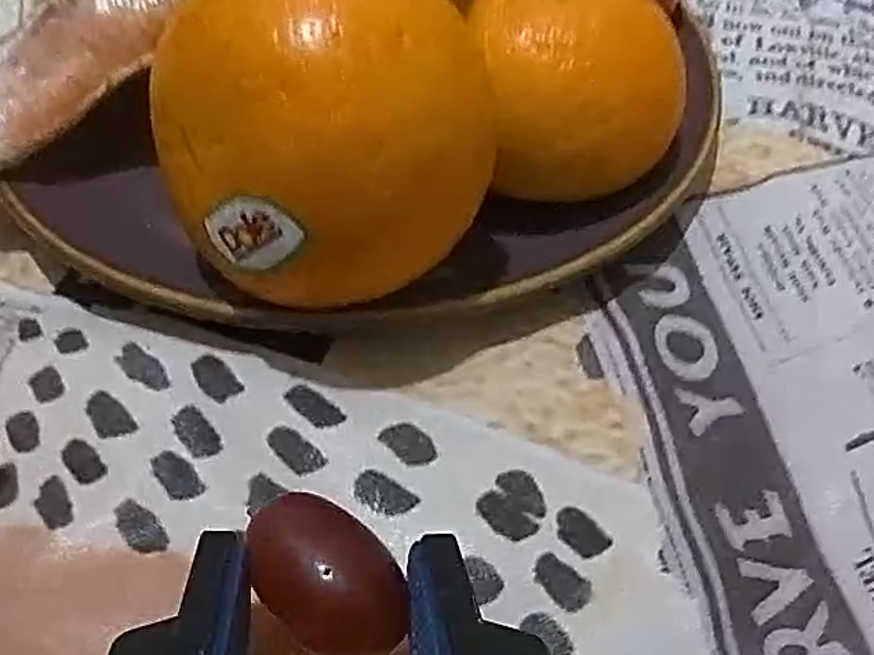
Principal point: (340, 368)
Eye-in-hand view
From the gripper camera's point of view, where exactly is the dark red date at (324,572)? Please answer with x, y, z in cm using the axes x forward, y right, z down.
(12.2, 0.1, 3.1)
